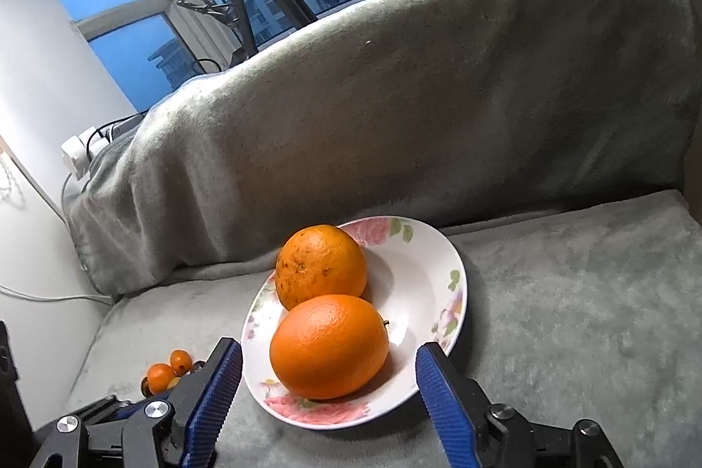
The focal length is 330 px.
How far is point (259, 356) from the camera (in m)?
0.242
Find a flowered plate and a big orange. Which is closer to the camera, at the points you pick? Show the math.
Flowered plate: at (415, 270), depth: about 23.6 cm
Big orange: at (330, 344), depth: about 17.3 cm
Compare the depths: 17.3 < 23.6
Closer to the camera: big orange
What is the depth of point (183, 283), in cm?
43.4
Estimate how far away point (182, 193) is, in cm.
32.6
